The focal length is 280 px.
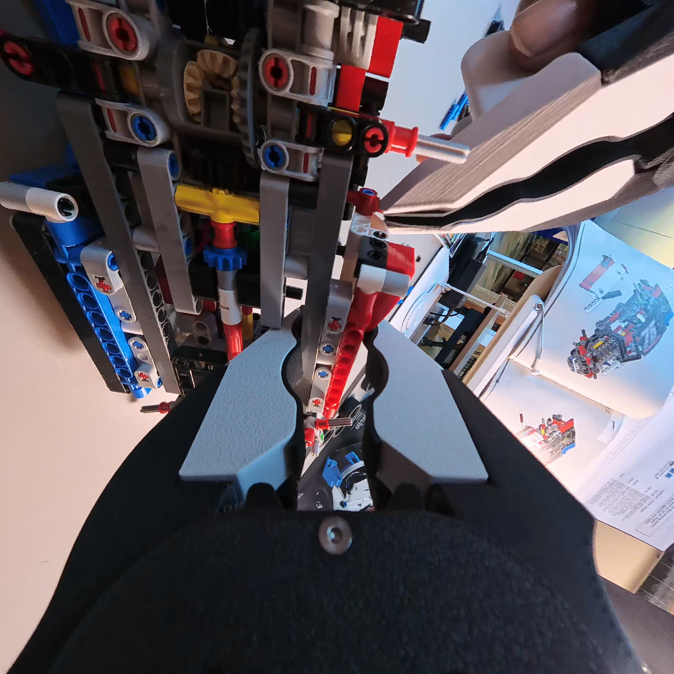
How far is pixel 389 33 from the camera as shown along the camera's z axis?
65 millimetres

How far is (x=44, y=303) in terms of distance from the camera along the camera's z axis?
118 millimetres

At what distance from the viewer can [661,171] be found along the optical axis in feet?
0.372

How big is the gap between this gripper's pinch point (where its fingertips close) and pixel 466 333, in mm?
1842

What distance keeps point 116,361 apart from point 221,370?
67 millimetres

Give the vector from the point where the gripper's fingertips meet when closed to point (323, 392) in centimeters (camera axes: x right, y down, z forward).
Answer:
(-0.6, 4.0, -2.1)

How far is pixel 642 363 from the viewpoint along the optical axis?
0.375m

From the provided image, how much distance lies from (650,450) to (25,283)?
0.706m

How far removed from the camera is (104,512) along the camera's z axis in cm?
5.6

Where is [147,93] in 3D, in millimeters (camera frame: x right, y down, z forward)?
(-48, -61, 71)

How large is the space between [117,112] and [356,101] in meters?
0.061

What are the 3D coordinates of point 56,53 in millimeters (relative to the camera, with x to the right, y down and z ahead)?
(-64, -65, 65)

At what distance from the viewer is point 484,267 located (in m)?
0.581

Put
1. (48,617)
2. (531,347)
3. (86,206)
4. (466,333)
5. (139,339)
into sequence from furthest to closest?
(466,333) → (531,347) → (139,339) → (86,206) → (48,617)

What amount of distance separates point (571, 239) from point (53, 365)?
555 millimetres

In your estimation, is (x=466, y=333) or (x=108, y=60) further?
(x=466, y=333)

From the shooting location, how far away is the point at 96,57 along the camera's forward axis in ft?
0.213

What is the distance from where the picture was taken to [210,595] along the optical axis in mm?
43

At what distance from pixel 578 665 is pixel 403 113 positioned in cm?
28.7

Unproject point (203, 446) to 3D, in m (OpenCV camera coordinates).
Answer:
(-0.032, 0.027, 0.068)

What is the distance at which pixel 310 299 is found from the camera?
0.100 m

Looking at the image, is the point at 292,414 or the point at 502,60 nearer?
the point at 292,414

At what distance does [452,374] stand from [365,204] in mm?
67

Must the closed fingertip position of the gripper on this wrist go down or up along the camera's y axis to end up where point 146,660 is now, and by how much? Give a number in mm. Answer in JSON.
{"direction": "down", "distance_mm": 57}

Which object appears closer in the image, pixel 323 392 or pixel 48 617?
pixel 48 617

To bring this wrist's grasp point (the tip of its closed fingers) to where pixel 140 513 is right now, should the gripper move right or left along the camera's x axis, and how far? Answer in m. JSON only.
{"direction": "left", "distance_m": 0.039}

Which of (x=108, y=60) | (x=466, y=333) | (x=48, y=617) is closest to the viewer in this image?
(x=48, y=617)
